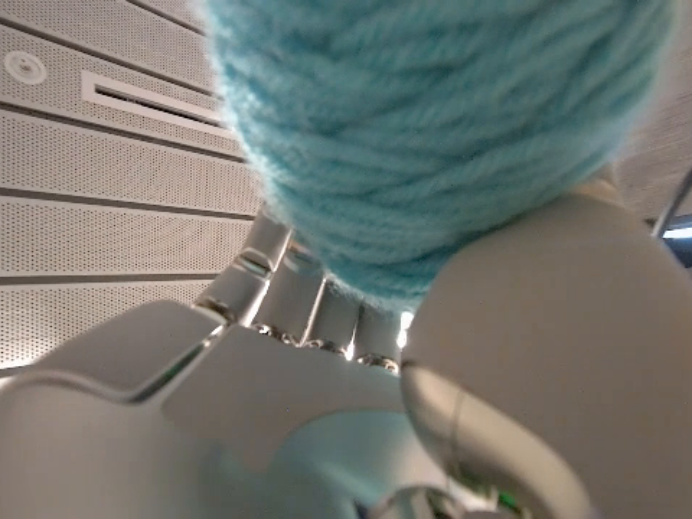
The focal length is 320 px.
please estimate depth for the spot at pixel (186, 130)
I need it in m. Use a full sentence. From the viewpoint of this photo, the spot at pixel (186, 130) is 1.158 meters away.
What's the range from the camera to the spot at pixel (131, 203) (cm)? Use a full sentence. Measured from the camera, the spot at pixel (131, 203) is 101.8 centimeters away.
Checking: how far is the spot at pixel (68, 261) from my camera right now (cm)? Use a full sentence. In this image, the depth of the spot at pixel (68, 261) is roughly 90.1 centimeters.
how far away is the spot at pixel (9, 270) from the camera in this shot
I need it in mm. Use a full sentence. The z-distance from the camera to the spot at pixel (9, 270) is 825 millimeters.
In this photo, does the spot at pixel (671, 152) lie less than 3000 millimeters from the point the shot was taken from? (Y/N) Y
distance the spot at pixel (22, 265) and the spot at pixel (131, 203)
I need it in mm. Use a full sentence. The distance of the spot at pixel (22, 265) from the spot at pixel (131, 203) is about 288 millimeters.
